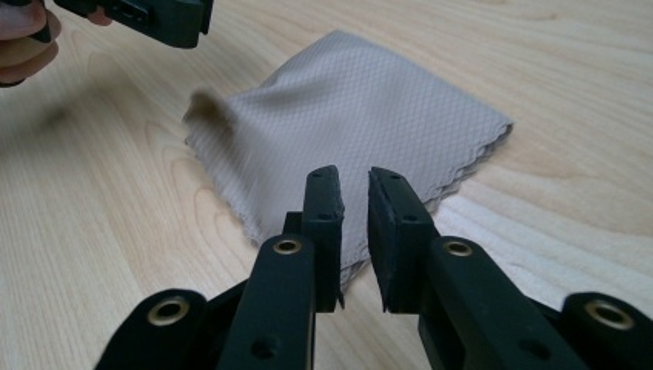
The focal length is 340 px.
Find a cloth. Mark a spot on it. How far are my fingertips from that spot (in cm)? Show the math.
Where the fingertips would meet: pixel (352, 204), depth ~ 11.2 cm
Cloth: pixel (350, 110), depth ~ 18.0 cm
Forward = object depth - fingertip depth = 18.0 - 11.2 = 6.8 cm
Right of the fingertips ~ 0.4 cm
Down from the fingertips ~ -4.6 cm
Total distance = sqrt(forward**2 + right**2 + down**2) = sqrt(6.8**2 + 0.4**2 + (-4.6)**2) = 8.2 cm
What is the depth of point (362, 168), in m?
0.161
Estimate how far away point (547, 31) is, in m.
0.196
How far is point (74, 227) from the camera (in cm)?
17.8
